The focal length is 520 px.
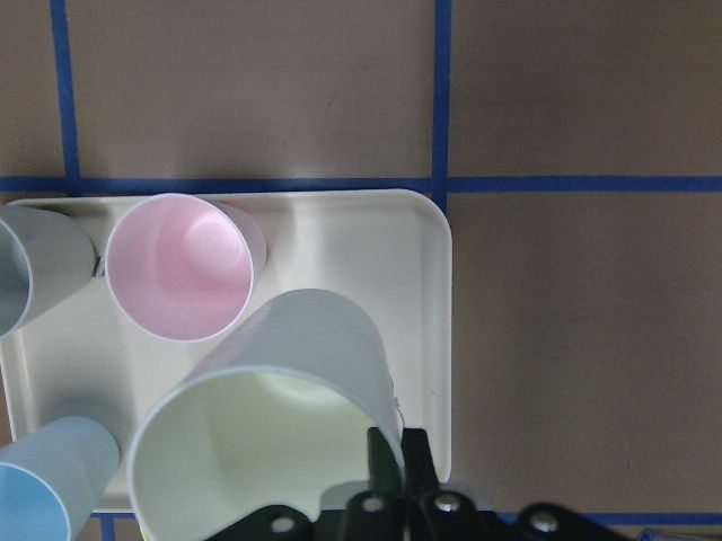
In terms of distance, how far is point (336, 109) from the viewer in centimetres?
33.3

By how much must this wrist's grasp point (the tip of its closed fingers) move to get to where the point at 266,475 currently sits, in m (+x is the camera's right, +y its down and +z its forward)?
(-0.046, 0.013, 0.021)

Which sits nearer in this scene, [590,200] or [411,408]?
[590,200]

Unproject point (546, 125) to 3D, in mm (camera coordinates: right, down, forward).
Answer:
(116, -93, 332)

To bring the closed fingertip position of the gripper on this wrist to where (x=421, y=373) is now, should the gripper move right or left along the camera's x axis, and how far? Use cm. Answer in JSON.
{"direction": "right", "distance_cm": 2.7}

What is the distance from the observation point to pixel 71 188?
34.6 cm

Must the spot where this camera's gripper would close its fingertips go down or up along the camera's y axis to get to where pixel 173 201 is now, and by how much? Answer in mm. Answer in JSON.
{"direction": "up", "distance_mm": 95}

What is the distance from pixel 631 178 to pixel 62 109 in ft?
1.210

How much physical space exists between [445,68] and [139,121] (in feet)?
0.649

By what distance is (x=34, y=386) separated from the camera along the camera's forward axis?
368mm

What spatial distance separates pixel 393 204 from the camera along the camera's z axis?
0.339 m

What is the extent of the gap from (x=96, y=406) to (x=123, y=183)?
159mm

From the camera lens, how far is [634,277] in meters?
0.348

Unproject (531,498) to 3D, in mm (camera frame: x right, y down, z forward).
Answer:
(121, 164, 378)

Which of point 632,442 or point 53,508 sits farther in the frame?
point 632,442

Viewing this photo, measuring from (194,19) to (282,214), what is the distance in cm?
13.2

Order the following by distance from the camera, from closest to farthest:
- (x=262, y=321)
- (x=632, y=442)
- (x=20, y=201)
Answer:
(x=262, y=321)
(x=20, y=201)
(x=632, y=442)

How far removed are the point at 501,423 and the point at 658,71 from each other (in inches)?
9.87

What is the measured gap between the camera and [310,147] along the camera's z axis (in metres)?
0.338

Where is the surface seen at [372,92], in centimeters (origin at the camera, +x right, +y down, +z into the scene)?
(0.6, -11.4, 33.0)

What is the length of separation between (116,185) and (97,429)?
16.8cm

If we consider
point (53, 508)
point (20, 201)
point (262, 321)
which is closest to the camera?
point (262, 321)

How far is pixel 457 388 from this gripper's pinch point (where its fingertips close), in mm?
213

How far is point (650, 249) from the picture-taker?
34.4cm

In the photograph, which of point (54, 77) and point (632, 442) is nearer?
point (54, 77)

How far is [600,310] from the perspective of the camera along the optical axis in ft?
1.156

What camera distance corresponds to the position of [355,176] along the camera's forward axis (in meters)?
0.340
